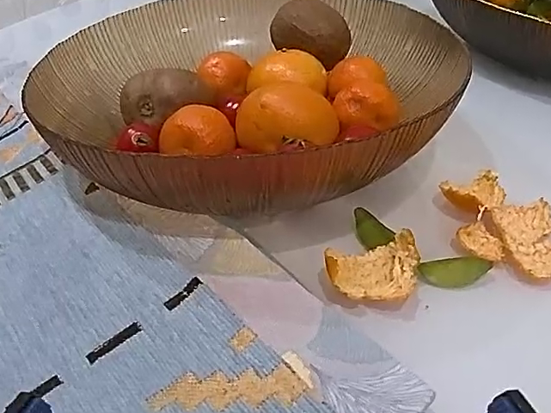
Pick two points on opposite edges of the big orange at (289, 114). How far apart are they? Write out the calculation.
Actual span ≈ 5.5 cm
Edge pixels: (235, 121), (333, 110)
Span in pixels = sqrt((333 - 235)^2 + (121 - 110)^2) = 99 px
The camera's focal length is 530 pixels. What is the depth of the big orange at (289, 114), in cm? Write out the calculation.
Distance = focal length * actual span / span in pixels = 530 * 5.5 / 99 = 29.4 cm
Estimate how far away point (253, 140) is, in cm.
28.8
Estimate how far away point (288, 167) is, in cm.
21.5
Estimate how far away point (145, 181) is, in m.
0.227
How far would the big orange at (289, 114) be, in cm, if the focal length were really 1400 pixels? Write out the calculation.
Distance = focal length * actual span / span in pixels = 1400 * 5.5 / 99 = 77.8 cm
